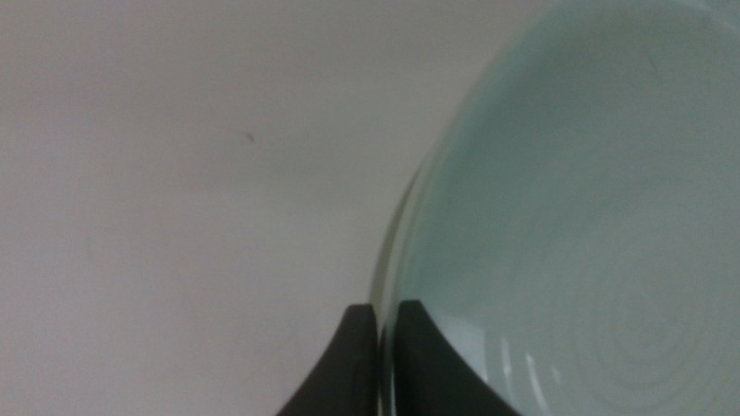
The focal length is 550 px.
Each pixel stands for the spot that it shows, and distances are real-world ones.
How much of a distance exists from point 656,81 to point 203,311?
0.443 feet

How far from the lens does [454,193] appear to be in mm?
136

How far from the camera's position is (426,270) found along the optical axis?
134 millimetres

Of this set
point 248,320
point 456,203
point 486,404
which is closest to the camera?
point 486,404

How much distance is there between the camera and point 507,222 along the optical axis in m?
0.135

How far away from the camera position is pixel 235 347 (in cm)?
15.4

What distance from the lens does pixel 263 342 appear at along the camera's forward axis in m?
0.156

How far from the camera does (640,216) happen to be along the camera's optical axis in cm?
14.3

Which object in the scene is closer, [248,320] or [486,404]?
[486,404]

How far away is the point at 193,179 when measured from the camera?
15.4 cm

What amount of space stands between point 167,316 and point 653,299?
13.0 centimetres

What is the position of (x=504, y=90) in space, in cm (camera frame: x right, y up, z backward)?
(3.4, 3.0, -14.0)

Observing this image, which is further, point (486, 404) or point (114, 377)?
point (114, 377)

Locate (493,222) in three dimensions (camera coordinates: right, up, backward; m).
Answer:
(0.030, -0.004, -0.135)

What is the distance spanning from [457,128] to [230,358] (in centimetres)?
9.0

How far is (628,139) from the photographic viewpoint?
140 millimetres

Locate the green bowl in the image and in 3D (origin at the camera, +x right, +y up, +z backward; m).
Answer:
(592, 218), at (0.056, -0.003, -0.139)
